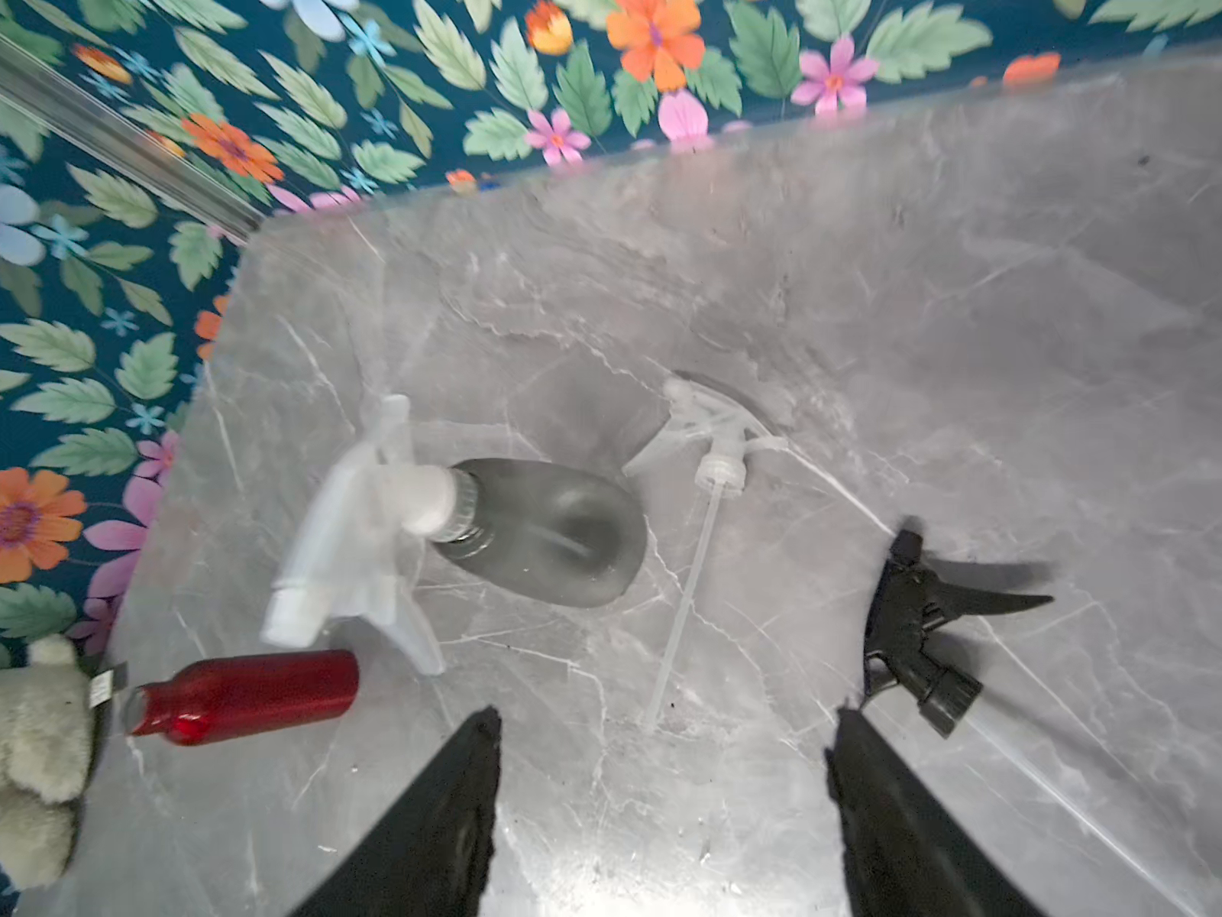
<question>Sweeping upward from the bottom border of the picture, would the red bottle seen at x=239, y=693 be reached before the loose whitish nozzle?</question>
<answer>yes</answer>
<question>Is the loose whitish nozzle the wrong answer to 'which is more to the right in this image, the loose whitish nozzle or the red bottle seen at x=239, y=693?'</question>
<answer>no</answer>
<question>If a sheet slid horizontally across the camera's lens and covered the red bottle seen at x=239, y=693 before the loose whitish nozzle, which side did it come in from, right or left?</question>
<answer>left</answer>
